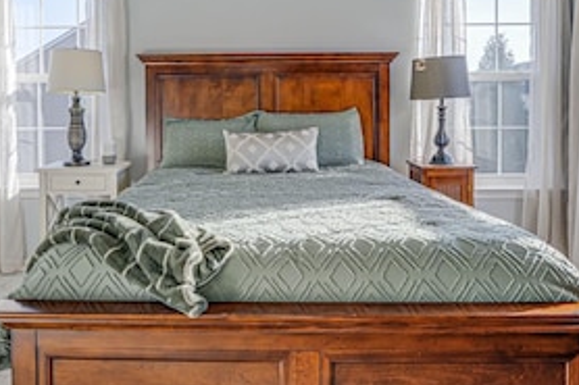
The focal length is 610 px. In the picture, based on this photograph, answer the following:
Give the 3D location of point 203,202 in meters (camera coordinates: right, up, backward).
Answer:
(-0.37, -0.03, -2.53)

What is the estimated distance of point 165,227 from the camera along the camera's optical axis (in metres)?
1.78

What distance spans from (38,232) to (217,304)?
9.28 feet

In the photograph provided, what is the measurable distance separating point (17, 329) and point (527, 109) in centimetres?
380

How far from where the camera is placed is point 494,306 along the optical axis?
5.83 ft

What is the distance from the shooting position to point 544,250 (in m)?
1.88

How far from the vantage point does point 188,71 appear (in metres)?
4.04

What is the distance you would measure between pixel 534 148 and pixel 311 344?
3189mm

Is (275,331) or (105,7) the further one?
(105,7)

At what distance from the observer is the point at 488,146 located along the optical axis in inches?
176

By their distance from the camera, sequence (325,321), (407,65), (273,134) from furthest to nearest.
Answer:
(407,65) > (273,134) > (325,321)

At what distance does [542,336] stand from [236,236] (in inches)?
34.7

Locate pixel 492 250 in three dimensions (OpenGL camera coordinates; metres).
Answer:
(0.57, -0.15, -1.83)

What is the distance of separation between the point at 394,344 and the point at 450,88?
2.48 meters

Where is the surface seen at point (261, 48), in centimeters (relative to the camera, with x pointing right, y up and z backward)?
(-21, 102, -420)

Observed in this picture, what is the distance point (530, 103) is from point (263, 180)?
2.26 m

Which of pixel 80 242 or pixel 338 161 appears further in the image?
pixel 338 161

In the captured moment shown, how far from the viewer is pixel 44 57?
4.18 m

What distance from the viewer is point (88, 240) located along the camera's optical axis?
1.74 metres

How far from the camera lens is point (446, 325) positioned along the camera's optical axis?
171cm

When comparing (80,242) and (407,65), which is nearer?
(80,242)

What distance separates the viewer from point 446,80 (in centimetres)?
386

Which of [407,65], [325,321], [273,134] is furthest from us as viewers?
[407,65]
